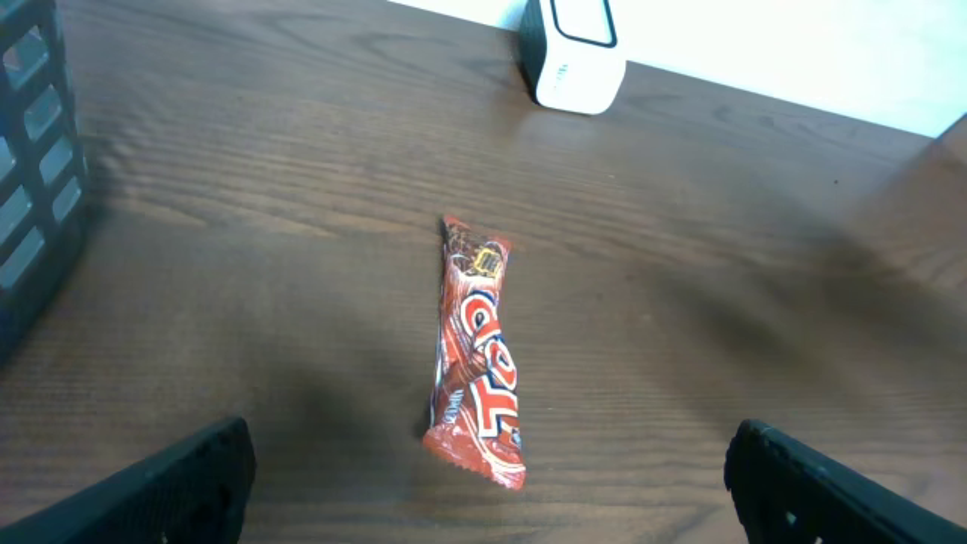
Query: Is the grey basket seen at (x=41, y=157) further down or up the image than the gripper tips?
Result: up
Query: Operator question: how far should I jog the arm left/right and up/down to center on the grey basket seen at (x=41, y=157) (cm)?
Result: left 17.6 centimeters, then up 2.9 centimeters
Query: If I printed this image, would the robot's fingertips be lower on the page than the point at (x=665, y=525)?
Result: no
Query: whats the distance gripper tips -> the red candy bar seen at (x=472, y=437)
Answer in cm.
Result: ~14.4 centimeters
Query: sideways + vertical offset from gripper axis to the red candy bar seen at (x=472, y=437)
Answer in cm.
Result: left 0.7 centimeters, then down 10.0 centimeters
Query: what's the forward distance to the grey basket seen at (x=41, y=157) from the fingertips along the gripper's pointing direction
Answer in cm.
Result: ~12.1 centimeters
